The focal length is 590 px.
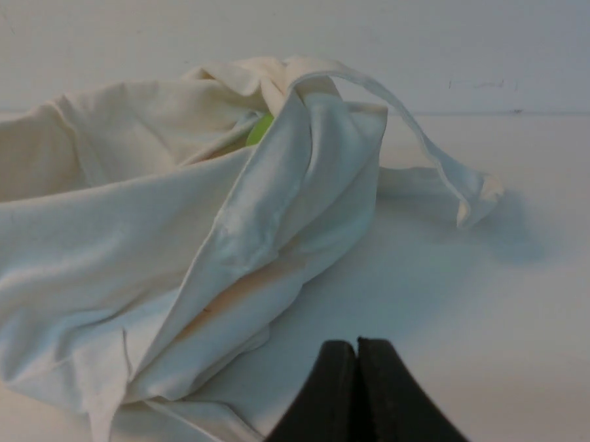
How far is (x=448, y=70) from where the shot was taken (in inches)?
24.14

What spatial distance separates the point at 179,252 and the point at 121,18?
419mm

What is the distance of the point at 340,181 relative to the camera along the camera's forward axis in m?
0.321

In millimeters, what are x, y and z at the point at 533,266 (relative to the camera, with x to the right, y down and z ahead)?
(164, 31, 402)

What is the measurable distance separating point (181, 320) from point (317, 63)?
176mm

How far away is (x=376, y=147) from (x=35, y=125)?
0.615 ft

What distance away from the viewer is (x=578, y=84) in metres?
0.610

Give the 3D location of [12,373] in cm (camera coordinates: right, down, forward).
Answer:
(-13.2, 7.2, 28.5)

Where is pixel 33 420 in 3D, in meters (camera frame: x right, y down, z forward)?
(-0.133, 0.102, 0.310)

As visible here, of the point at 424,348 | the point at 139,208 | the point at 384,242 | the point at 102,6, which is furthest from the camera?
the point at 102,6

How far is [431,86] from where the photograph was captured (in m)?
0.624

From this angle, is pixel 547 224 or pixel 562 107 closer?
pixel 547 224

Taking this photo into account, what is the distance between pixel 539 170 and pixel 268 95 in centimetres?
28.6

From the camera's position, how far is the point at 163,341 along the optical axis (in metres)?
0.266

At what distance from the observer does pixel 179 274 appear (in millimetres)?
279

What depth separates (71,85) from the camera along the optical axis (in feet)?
2.157

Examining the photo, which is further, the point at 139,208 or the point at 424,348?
the point at 424,348

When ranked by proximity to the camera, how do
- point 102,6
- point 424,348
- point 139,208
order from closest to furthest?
1. point 139,208
2. point 424,348
3. point 102,6

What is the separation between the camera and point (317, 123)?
11.87 inches

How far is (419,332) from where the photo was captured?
1.150 ft

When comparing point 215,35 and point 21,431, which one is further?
point 215,35

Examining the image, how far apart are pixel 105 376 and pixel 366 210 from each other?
6.81 inches

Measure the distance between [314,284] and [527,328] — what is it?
135 millimetres
